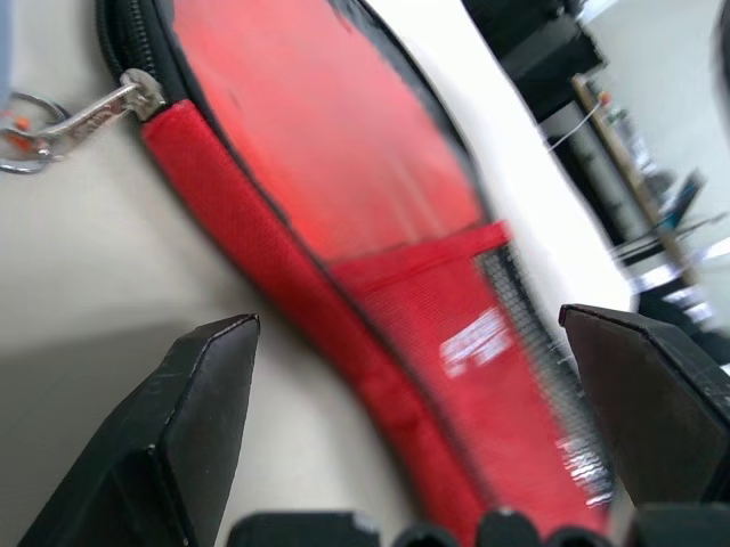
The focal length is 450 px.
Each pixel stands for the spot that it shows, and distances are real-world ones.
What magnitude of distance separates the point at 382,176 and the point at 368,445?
0.328 feet

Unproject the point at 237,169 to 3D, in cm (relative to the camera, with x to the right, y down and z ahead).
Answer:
(-2.9, -2.4, 10.1)

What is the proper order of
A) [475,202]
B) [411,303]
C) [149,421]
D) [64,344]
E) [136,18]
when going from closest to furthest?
[149,421], [64,344], [136,18], [411,303], [475,202]

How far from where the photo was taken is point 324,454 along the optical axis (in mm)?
112

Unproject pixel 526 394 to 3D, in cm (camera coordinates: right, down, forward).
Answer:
(5.9, 4.4, 16.3)

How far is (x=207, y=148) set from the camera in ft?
0.325

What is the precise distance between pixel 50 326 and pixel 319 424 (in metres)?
0.064

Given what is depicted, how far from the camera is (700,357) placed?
70mm

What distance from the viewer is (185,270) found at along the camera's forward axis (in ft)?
0.347

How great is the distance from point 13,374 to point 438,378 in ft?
0.314

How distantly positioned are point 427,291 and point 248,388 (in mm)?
73

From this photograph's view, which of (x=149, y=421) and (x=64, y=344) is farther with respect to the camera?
(x=64, y=344)

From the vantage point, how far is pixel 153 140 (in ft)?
0.331

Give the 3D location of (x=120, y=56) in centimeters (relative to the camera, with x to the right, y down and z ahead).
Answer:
(-5.7, -5.2, 10.4)

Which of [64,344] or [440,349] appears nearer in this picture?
[64,344]

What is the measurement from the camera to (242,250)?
107 millimetres

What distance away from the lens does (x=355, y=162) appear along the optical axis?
16.4cm

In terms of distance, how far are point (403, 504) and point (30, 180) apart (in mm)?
120

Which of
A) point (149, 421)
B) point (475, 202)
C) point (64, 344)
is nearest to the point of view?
point (149, 421)

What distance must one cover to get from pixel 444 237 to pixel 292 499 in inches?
4.57

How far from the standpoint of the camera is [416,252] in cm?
15.6

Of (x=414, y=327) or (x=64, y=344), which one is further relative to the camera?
(x=414, y=327)

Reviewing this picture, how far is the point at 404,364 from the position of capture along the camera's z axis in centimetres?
11.9
